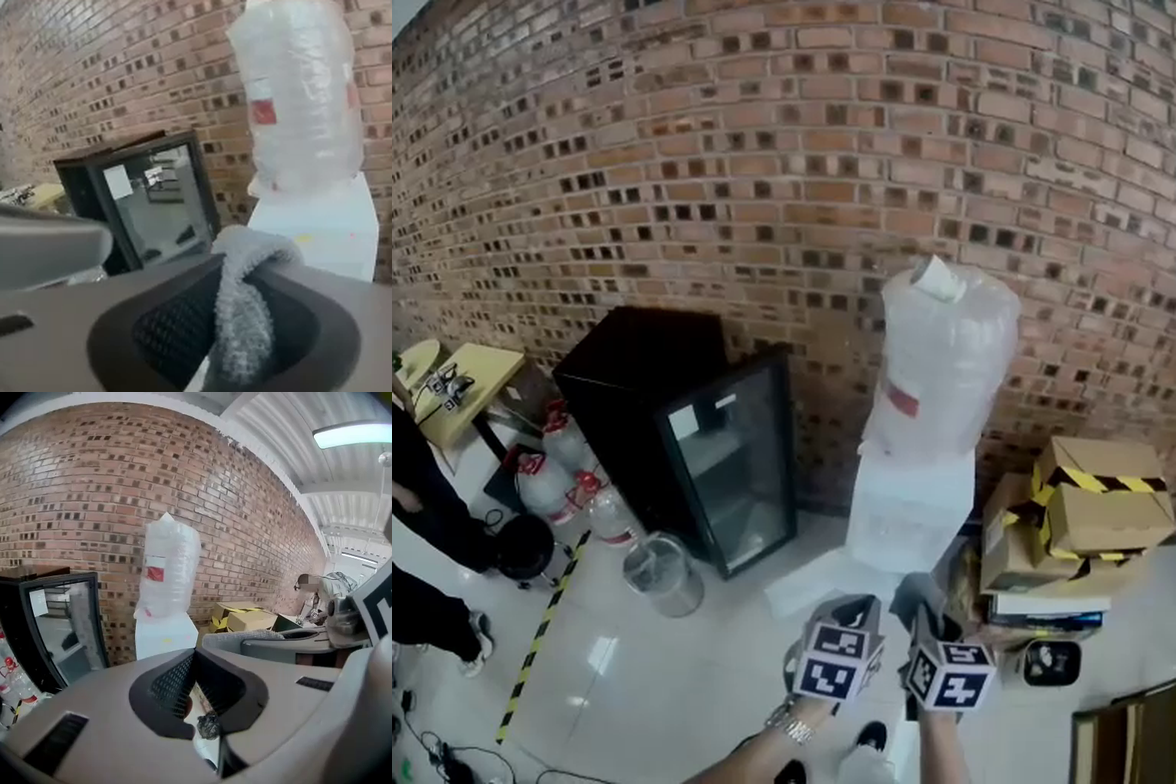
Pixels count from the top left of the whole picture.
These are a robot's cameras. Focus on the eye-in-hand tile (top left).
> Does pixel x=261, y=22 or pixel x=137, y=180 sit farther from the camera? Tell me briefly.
Out of pixel x=261, y=22 and pixel x=137, y=180, the one further from the camera is pixel x=137, y=180.
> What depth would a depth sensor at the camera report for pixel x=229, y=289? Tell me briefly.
The z-distance from the camera to pixel x=229, y=289 is 9 centimetres.
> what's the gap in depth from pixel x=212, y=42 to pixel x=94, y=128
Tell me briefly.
The distance from the camera to pixel x=94, y=128 exceeds that to pixel x=212, y=42 by 57 centimetres.
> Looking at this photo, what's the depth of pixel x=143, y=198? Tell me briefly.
Pixel x=143, y=198 has a depth from the camera of 79 centimetres.
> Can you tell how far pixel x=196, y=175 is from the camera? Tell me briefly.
From the viewpoint of this photo, pixel x=196, y=175 is 82 centimetres away.
